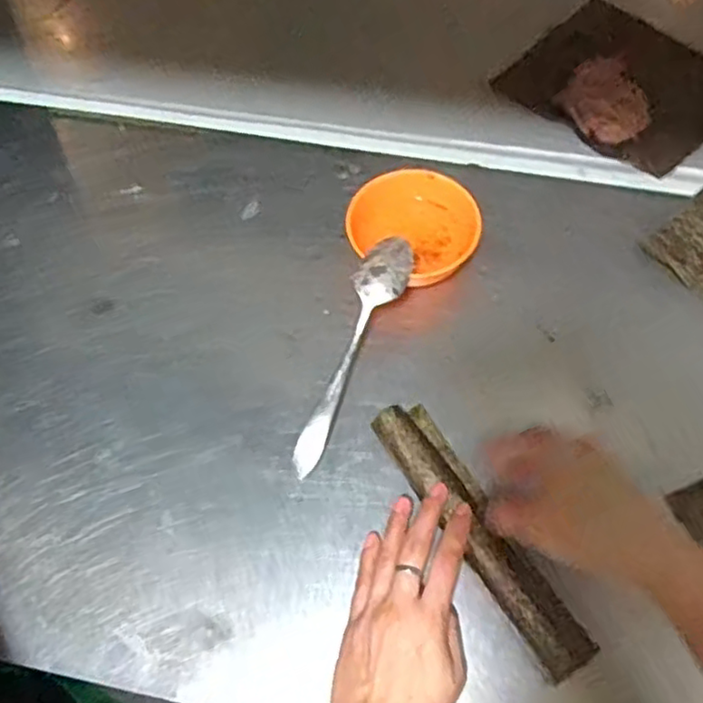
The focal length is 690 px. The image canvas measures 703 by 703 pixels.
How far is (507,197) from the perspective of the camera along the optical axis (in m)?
0.620

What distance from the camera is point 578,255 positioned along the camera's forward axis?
1.930 ft

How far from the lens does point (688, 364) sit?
1.770ft

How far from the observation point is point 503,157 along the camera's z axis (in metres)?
0.651

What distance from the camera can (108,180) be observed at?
635mm

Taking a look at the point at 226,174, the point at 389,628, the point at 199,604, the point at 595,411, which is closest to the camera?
the point at 389,628

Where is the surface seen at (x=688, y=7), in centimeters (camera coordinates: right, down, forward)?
(34.2, -35.0, 70.1)

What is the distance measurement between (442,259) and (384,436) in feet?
0.566

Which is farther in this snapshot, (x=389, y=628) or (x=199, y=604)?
(x=199, y=604)

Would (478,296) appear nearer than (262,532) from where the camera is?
No

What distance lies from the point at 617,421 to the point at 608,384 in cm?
3.1

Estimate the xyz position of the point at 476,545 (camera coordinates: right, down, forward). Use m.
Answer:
(0.082, 0.127, 0.452)

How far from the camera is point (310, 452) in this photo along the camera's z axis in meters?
0.508

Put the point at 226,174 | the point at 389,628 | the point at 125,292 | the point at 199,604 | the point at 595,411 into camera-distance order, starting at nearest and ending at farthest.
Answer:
the point at 389,628, the point at 199,604, the point at 595,411, the point at 125,292, the point at 226,174

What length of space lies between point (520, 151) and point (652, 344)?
22.8cm

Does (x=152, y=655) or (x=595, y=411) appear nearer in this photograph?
(x=152, y=655)

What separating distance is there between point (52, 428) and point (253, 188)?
0.907 ft

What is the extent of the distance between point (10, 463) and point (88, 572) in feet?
0.342

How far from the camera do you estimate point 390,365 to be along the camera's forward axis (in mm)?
544

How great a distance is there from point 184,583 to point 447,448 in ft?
0.684

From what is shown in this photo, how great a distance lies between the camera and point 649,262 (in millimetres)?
582

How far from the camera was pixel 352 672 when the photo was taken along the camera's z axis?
41.4 centimetres

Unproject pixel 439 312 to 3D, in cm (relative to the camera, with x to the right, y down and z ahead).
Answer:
(7.3, -3.2, 57.0)
